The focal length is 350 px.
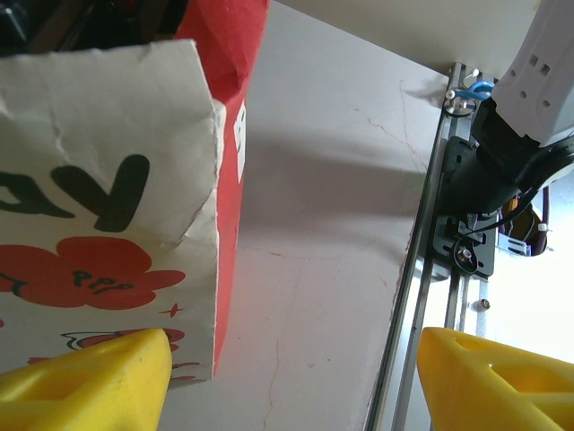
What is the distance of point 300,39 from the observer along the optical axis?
537 mm

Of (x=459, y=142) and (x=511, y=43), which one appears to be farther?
(x=511, y=43)

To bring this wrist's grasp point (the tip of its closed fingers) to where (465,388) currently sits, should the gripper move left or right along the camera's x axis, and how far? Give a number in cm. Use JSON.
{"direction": "right", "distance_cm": 3.4}

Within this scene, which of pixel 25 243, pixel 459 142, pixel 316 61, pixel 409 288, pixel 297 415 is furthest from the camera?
pixel 316 61

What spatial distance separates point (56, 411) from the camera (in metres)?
0.057

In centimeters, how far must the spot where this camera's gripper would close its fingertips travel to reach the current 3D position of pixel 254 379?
19.6

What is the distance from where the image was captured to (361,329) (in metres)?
0.305

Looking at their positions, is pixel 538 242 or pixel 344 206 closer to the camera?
pixel 344 206

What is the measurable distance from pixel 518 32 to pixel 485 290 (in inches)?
17.07

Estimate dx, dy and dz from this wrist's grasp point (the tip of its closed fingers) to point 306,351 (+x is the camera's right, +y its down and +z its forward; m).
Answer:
(0.014, 0.076, 0.192)

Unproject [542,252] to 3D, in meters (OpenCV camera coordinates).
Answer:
(0.293, 0.043, 0.401)

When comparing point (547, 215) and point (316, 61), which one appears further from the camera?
point (316, 61)

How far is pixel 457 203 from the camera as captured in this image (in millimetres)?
390

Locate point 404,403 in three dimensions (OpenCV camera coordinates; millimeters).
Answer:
(93, 151, 280)

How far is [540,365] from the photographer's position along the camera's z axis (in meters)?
0.070

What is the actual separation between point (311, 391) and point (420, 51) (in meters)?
0.583

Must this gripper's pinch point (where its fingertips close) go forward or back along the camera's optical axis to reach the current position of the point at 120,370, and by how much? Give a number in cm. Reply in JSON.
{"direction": "back", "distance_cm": 2.3}

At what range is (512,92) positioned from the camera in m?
0.281

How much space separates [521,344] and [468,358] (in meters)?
0.334

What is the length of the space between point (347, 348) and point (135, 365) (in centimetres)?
24.6

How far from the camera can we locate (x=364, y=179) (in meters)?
0.404

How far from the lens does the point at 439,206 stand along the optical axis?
1.302 ft

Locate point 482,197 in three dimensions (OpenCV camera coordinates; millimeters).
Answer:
(204, -18, 366)

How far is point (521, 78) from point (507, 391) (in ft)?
0.926

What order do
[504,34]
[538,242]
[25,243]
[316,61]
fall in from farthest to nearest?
[504,34], [316,61], [538,242], [25,243]

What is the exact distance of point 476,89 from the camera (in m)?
0.517

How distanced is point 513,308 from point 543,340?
3.8cm
